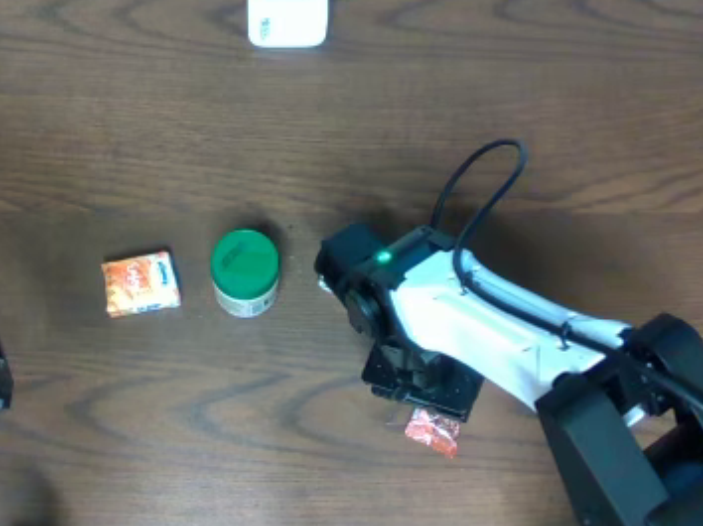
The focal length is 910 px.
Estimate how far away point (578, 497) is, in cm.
49.7
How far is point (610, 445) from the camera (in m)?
0.462
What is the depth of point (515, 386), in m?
0.552
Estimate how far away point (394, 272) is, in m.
0.648
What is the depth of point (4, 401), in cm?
49.6
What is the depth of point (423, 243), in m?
0.664
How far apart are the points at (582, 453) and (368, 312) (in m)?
0.229
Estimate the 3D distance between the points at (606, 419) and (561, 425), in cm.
2.3
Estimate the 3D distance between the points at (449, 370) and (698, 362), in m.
0.317
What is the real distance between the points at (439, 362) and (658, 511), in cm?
29.6
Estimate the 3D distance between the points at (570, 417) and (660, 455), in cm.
7.0
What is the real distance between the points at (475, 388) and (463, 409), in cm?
2.2
